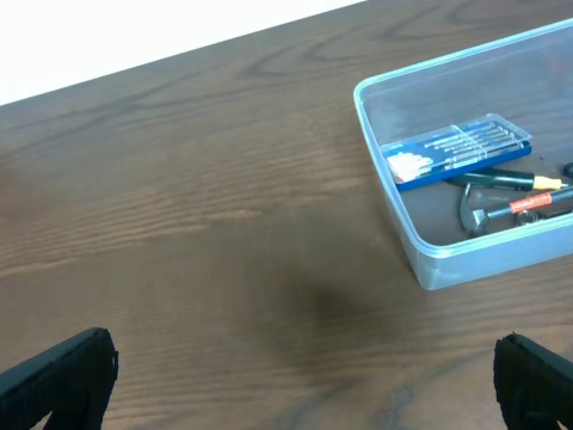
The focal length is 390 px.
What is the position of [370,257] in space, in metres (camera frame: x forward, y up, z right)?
(0.361, -0.040, 0.079)

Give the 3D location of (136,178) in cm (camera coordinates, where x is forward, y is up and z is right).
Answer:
(49.5, 4.6, -18.7)

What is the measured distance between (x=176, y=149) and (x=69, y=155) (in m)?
0.167

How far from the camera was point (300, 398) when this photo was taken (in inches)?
12.24

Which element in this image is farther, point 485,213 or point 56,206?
point 56,206

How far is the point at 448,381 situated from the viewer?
0.952 ft

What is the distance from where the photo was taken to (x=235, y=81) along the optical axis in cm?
55.4

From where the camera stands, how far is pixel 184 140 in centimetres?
51.3

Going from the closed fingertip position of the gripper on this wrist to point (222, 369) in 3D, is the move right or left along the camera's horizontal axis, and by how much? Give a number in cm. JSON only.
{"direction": "left", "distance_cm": 5.9}

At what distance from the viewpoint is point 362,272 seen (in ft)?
1.164

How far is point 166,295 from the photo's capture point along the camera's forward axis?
39.2cm

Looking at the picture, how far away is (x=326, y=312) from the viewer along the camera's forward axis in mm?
344

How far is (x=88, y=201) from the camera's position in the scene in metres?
0.495

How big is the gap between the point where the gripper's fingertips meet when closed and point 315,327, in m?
0.252

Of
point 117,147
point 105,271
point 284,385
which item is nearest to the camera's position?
point 284,385

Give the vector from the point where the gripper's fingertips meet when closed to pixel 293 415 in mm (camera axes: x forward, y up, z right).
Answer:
(211, -125, 1)

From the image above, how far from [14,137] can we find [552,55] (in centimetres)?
71.5

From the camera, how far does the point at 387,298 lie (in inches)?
13.25

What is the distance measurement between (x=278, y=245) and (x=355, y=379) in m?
0.146

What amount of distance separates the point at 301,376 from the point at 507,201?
0.816ft

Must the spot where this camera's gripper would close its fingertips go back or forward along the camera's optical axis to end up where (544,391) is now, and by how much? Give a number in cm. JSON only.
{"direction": "back", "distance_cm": 2.2}

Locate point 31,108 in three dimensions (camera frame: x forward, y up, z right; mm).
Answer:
(646, 174, -413)

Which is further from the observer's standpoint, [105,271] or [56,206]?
[56,206]

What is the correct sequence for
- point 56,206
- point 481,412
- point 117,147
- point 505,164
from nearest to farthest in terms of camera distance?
point 481,412, point 505,164, point 56,206, point 117,147

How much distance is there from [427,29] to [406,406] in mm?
471

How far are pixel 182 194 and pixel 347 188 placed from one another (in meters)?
0.195
